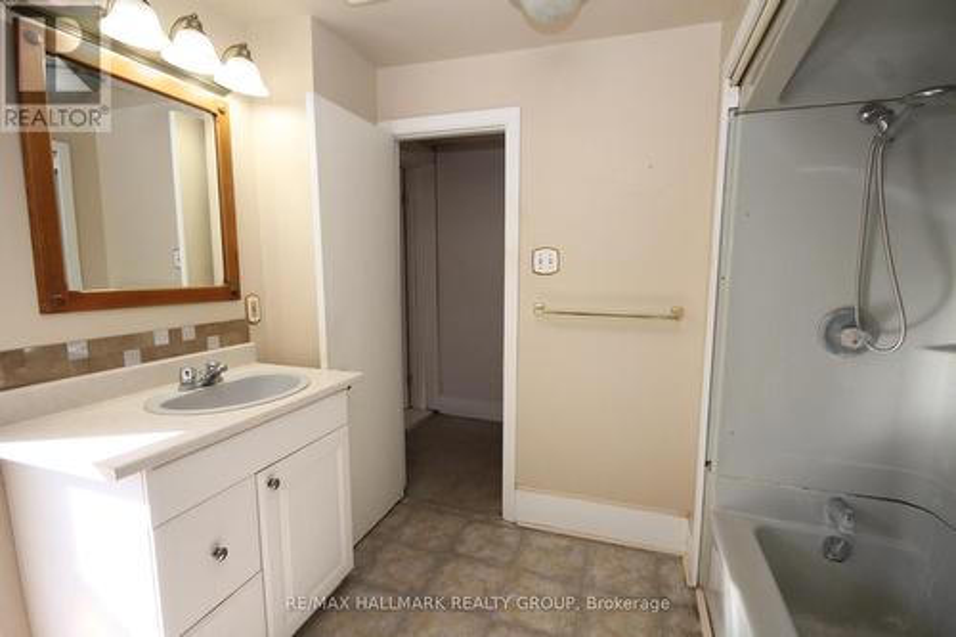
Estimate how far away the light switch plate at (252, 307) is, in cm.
183.7
